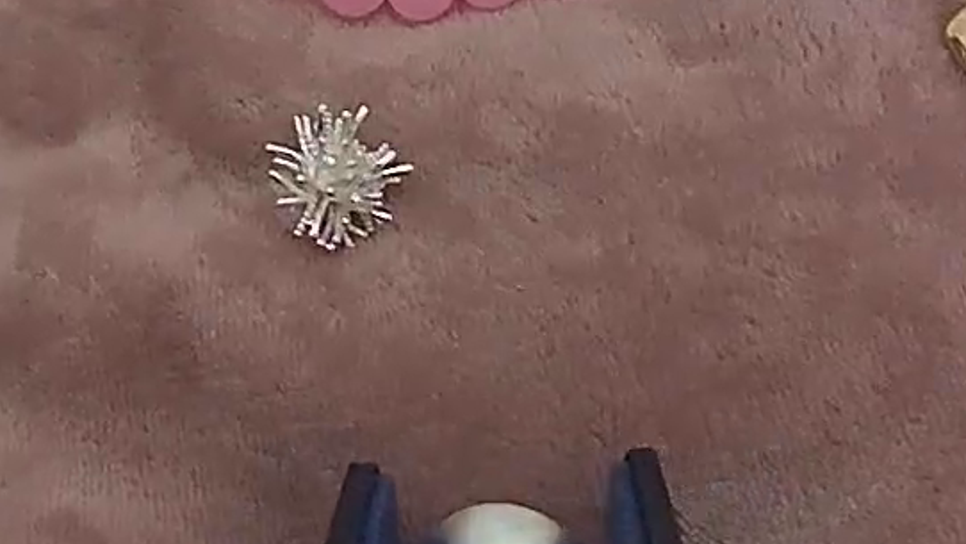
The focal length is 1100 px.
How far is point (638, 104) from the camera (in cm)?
15.7
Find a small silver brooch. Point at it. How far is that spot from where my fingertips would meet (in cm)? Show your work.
Where the fingertips would meet: pixel (519, 512), depth: about 12.9 cm
Small silver brooch: pixel (332, 177), depth: about 14.9 cm
Ahead = object depth - fingertip depth = 14.9 - 12.9 = 2.0 cm
Right of the fingertips: about -2.5 cm
Down from the fingertips: about -4.1 cm
Total distance = sqrt(ahead^2 + right^2 + down^2) = sqrt(2.0^2 + (-2.5)^2 + (-4.1)^2) = 5.2 cm
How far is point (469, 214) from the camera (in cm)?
14.6
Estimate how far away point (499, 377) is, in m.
0.131
